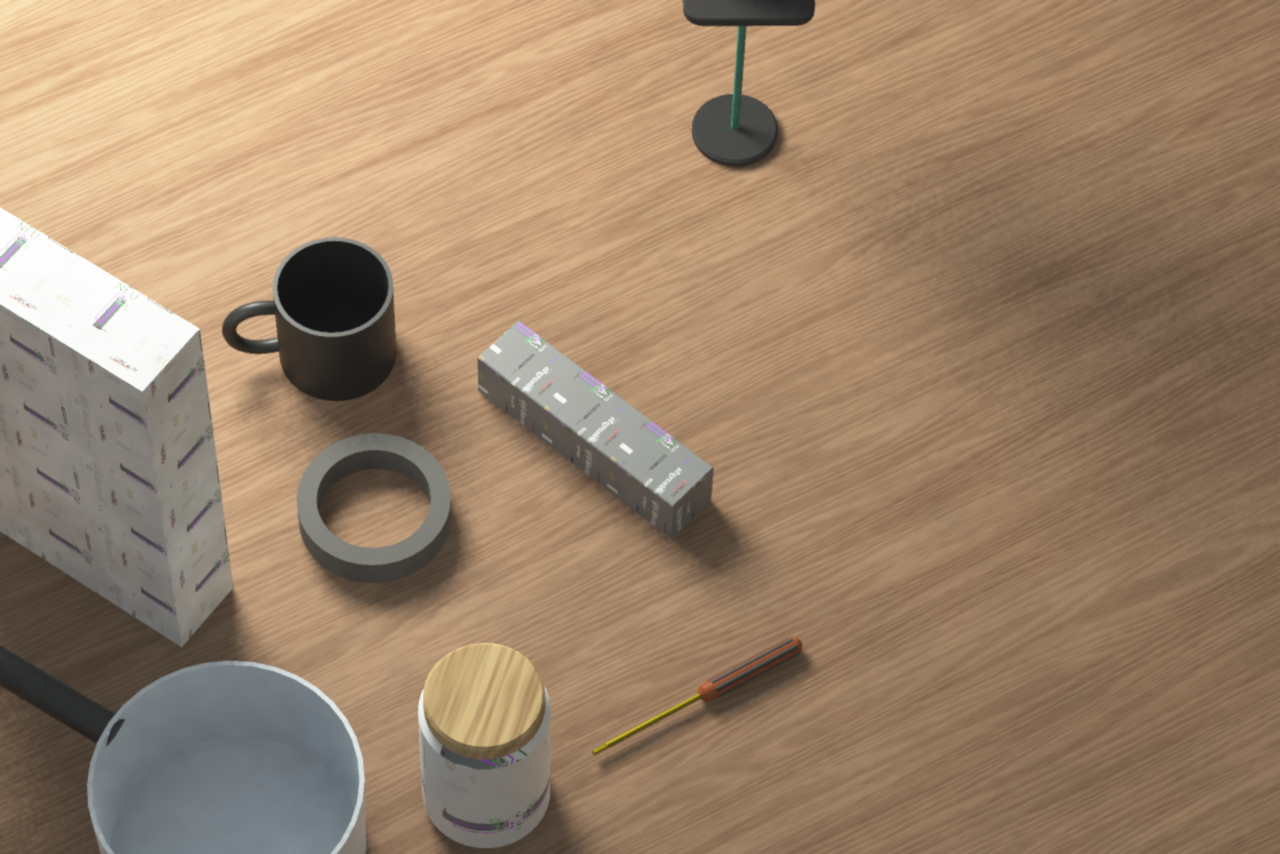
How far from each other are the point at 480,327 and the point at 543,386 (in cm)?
9.7

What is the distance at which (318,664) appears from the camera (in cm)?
258.4

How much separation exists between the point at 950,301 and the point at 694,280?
0.179m

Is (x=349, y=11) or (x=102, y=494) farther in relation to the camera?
(x=349, y=11)

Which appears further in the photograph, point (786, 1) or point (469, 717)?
point (786, 1)

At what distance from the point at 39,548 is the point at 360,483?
21.8 cm

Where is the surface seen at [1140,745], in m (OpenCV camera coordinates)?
(0.325, 0.207, 2.565)

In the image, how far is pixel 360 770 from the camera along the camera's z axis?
2.437 meters

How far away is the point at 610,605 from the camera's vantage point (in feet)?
8.570

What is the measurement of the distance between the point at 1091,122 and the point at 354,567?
0.641m

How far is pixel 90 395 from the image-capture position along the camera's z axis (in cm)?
237.6

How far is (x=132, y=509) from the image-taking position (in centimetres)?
246.6

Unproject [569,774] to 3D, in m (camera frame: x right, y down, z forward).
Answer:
(-0.045, 0.224, 2.545)

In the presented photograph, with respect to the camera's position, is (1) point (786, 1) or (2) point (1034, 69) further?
(2) point (1034, 69)

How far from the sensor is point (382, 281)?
2.676 metres

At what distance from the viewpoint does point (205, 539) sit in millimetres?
2528

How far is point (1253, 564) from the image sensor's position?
264.0 cm
